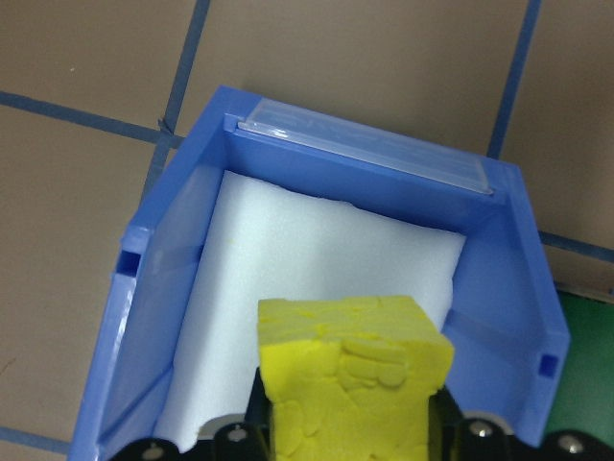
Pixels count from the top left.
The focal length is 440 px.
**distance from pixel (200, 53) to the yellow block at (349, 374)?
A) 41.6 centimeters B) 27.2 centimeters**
B)

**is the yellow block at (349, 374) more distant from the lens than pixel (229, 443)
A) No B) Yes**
B)

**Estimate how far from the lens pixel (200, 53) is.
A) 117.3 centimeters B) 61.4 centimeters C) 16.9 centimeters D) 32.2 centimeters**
D)

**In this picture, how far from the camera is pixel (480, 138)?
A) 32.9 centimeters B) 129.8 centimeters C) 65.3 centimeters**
A)

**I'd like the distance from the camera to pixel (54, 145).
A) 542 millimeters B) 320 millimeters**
B)

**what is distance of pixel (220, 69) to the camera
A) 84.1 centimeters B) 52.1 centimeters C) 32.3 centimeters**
C)

